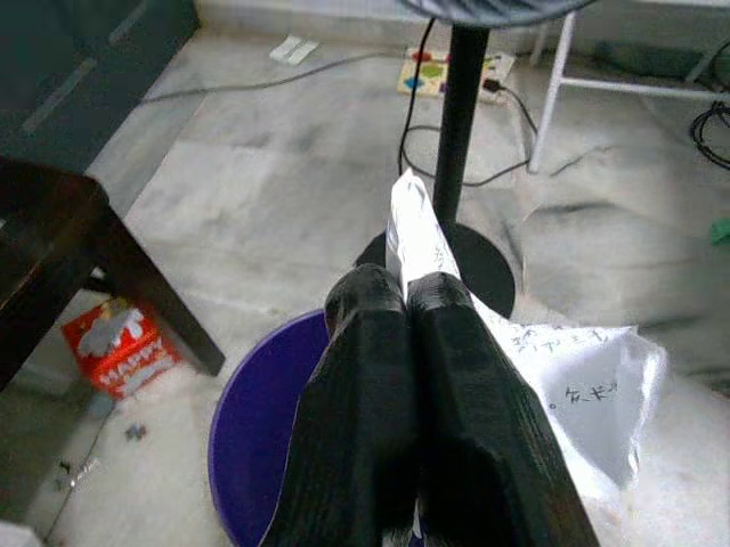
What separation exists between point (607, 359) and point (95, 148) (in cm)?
116.8

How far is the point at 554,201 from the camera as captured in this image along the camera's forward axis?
91.6cm

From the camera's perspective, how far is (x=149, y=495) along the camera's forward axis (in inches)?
26.57

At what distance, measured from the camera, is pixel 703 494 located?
63.5 centimetres

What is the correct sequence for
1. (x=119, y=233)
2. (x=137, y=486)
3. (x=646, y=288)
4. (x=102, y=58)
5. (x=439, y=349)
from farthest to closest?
(x=102, y=58) > (x=646, y=288) > (x=137, y=486) > (x=119, y=233) > (x=439, y=349)

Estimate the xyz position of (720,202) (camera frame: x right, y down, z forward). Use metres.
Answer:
(0.696, -0.133, 0.902)

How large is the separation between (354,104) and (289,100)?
15.9cm

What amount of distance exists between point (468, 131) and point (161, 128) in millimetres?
818

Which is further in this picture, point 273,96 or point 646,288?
point 273,96

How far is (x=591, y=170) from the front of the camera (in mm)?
954

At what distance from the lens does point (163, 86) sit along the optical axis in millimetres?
1162

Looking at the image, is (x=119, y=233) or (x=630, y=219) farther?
(x=630, y=219)

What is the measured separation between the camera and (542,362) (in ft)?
0.336

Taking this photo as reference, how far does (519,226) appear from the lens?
0.888m

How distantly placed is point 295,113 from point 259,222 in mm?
329

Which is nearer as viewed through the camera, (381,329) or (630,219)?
(381,329)

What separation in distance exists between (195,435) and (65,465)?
0.619 ft

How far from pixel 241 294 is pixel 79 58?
61.5 cm

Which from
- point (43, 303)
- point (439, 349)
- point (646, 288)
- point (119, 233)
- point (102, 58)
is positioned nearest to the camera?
point (439, 349)

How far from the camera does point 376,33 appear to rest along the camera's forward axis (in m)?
1.200

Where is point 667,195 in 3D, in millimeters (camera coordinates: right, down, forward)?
(602, -148, 914)

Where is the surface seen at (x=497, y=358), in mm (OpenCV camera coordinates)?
(19, 12, 64)

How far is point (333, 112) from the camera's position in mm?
1089
